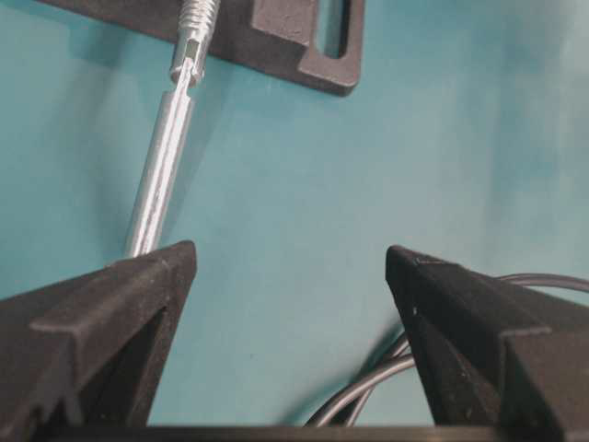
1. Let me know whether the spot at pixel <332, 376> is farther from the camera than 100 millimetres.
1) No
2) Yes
2
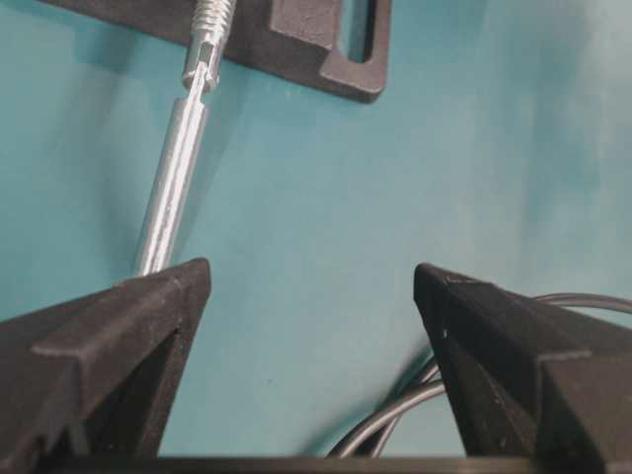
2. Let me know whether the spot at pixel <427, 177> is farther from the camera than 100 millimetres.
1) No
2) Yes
2
